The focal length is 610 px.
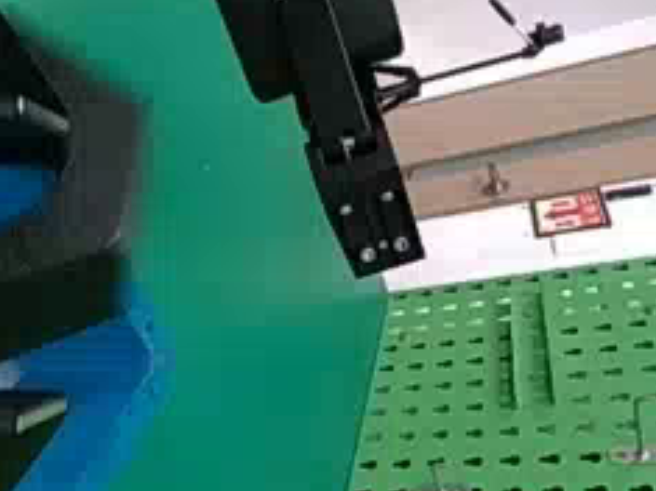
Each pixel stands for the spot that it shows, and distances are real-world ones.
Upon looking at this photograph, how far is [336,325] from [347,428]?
0.501ft

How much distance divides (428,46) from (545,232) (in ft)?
5.652

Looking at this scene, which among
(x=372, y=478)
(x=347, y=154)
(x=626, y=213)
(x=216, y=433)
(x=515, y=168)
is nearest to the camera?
(x=347, y=154)

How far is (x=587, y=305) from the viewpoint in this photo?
3.283ft

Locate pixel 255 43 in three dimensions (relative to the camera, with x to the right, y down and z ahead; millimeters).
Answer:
(-23, -65, 195)

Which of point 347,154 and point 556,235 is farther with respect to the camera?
point 556,235

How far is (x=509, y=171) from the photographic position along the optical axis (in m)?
1.746

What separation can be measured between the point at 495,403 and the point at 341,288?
0.950ft

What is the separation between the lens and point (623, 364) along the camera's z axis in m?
0.873

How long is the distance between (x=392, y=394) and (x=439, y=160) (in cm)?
119.0

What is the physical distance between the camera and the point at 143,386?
32.2 cm

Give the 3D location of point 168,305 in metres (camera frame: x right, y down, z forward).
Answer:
(-0.141, 0.054, 0.534)

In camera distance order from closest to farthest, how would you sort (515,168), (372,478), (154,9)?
(154,9) → (372,478) → (515,168)

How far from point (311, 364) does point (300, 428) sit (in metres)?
0.097

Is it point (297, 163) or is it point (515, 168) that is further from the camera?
point (515, 168)

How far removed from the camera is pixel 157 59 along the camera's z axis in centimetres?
60.8

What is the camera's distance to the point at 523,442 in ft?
2.658

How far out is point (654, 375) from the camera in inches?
33.02

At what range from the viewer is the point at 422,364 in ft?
3.293

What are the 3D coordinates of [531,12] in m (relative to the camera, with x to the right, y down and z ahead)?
(0.898, -1.027, 2.684)

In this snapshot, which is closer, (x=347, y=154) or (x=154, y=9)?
(x=347, y=154)

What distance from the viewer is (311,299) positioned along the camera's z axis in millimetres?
840

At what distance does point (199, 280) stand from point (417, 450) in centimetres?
45.1
